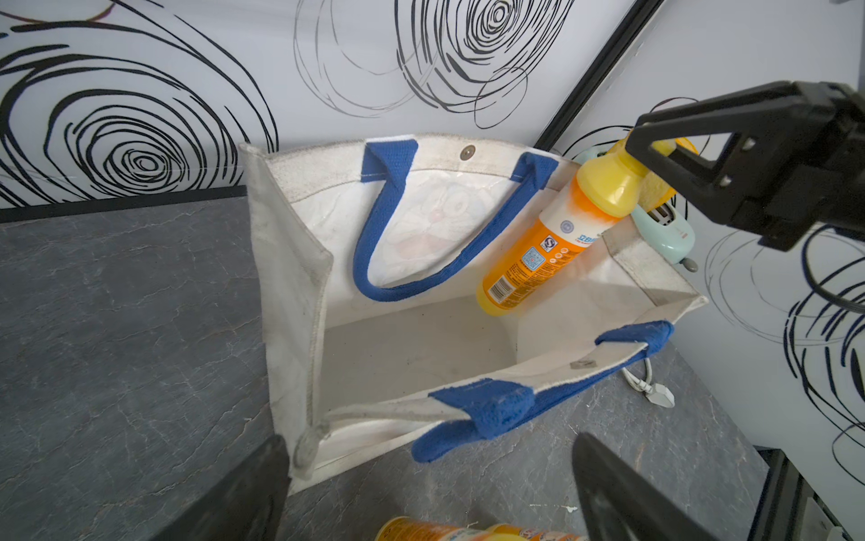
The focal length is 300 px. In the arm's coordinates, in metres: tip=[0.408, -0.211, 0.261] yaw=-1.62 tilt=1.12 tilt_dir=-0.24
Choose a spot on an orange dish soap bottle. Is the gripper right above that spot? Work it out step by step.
Orange dish soap bottle: pixel (599, 198)
Spot straight below the gripper: (331, 484)
Gap right in the picture ≈ 0.144 m
Gap up in the picture ≈ 0.167 m
Picture right, in the arm's axes = (cos(yaw), sin(yaw)) = (cos(-1.62), sin(-1.62)) = (-0.049, -0.999)
Picture up, in the arm's axes = (-sin(yaw), cos(yaw)) = (0.999, -0.049)
Move = gap right · picture right + gap up · picture up = 0.144 · (-0.049, -0.999) + 0.167 · (0.999, -0.049) = (0.160, -0.152) m
Goal = tip + move = (0.408, -0.211) + (0.160, -0.152) = (0.568, -0.363) m
Distance to move = √(0.160² + (-0.152)²) = 0.221 m
Lined up (within 0.02 m)? 0.221 ≥ 0.02, so no
